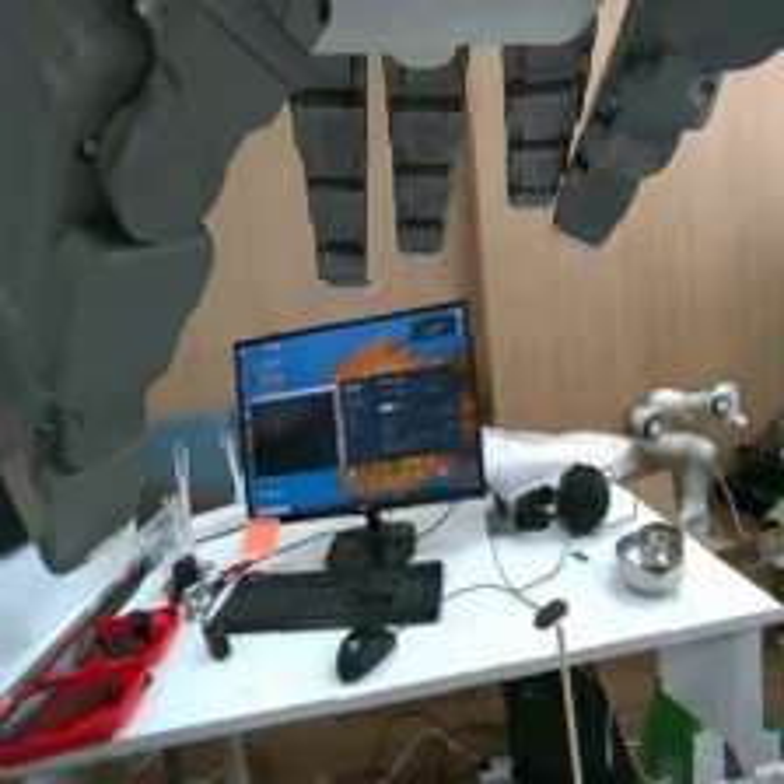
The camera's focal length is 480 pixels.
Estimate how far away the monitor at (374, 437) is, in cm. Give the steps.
Physical size: about 54.1 cm
Endpoints: (242, 450), (479, 427)
Size in the image = sqrt((479 - 242)^2 + (450 - 427)^2) = 238 px
Distance = focal length * physical size / size in the image = 480 * 54.1 / 238 = 109.1 cm
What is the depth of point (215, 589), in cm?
105.0
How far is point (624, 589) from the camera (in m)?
0.822
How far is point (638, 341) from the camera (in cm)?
262.0
